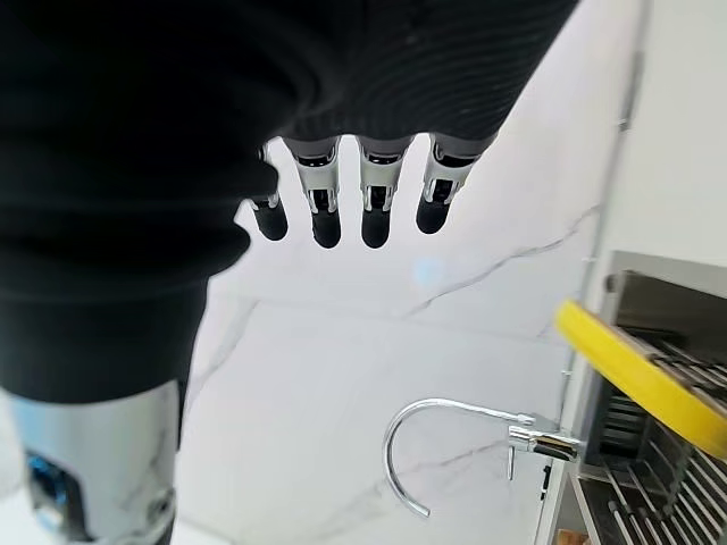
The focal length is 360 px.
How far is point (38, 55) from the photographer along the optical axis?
37 mm

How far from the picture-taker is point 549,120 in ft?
1.952

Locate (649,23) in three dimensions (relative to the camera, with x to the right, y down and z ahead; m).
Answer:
(0.444, -0.392, 0.514)

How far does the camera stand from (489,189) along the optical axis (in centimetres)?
65.2

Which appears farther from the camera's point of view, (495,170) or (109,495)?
(495,170)

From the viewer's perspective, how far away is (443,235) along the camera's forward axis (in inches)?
27.39

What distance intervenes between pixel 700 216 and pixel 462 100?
446 mm

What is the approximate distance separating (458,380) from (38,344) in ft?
2.483

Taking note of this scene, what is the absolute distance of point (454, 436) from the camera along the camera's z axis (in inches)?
29.87

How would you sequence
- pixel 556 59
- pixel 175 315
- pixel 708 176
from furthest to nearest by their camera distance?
1. pixel 556 59
2. pixel 708 176
3. pixel 175 315

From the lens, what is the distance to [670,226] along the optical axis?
420 millimetres

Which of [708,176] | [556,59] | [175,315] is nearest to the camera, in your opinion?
[175,315]

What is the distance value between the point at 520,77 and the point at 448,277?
0.659 metres

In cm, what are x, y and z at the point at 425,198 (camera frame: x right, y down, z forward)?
(3.8, -4.4, 17.1)

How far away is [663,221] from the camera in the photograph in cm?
44.1

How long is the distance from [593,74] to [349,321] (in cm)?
60.5

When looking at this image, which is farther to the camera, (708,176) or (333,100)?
(708,176)

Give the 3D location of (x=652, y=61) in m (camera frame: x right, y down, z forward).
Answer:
(0.454, -0.339, 0.523)

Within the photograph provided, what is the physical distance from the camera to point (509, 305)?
678mm

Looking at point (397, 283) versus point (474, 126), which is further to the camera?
point (397, 283)

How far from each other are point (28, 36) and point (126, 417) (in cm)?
5.4

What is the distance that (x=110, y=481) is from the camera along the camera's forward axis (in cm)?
6.2

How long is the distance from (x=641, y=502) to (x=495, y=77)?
589mm
